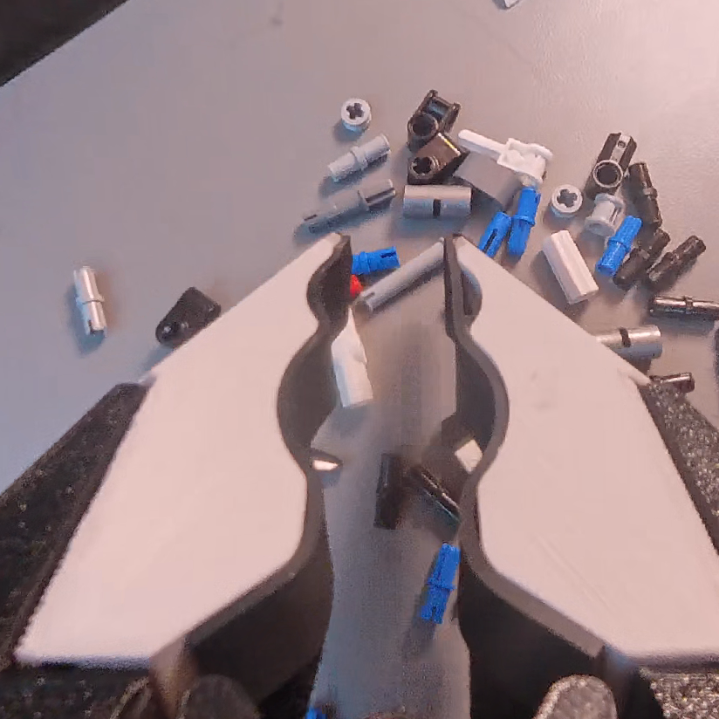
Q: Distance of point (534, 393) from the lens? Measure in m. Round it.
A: 0.09 metres.
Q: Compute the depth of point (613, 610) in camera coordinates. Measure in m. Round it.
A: 0.07 metres.
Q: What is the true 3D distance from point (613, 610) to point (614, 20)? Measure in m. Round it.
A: 0.16 metres.
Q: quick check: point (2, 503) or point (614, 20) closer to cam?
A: Point (2, 503).
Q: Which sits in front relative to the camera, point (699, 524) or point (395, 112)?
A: Point (699, 524).
